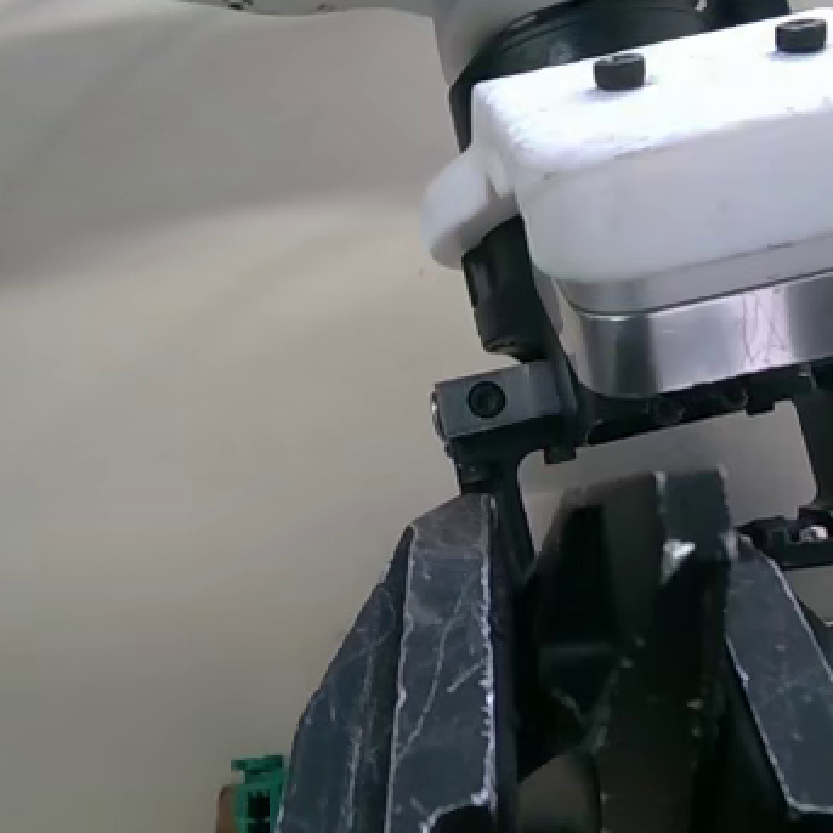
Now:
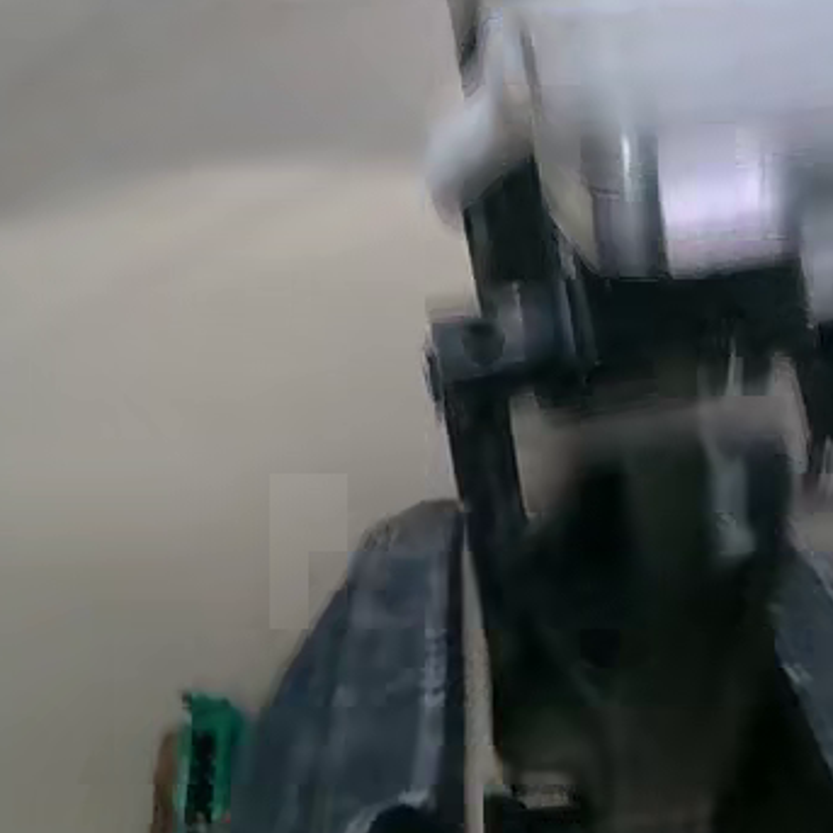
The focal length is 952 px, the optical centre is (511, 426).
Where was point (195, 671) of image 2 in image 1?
[245, 736]
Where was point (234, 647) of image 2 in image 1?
[279, 700]
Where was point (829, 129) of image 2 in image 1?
[811, 262]
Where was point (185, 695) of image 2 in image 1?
[238, 762]
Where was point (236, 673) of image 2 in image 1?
[283, 727]
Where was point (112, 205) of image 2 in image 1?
[130, 259]
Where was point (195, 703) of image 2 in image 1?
[248, 765]
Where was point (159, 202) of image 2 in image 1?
[174, 254]
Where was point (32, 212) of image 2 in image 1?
[54, 271]
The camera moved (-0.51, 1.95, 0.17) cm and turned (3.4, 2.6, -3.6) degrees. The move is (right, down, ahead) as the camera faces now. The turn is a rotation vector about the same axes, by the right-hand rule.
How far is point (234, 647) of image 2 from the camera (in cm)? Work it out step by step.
Match in image 1: (279, 700)
Lens distortion: small
Without the rotation = (279, 700) rotated by (-3.4, -2.6, 3.6) degrees = (209, 749)
Disparity in y = 749 - 647 = 102 px
Pixels from centre = 749 - 426 = 323 px
Depth = (focal length × move down - pixels from centre × move ahead) / disparity = (952 × 1.95 - 323 × 0.17) / 102 = (1856.4 - 54.91) / 102 = 1801.49 / 102 = 17.7 cm
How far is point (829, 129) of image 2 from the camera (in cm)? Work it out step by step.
Match in image 1: (811, 262)
Lens distortion: small
Without the rotation = (811, 262) rotated by (-3.4, -2.6, 3.6) degrees = (770, 339)
Disparity in y = 339 - 129 = 210 px
Pixels from centre = 339 - 426 = -87 px
Depth = (focal length × move down - pixels from centre × move ahead) / disparity = (952 × 1.95 - (-87) × 0.17) / 210 = (1856.4 - (-14.79)) / 210 = 1871.19 / 210 = 8.9 cm
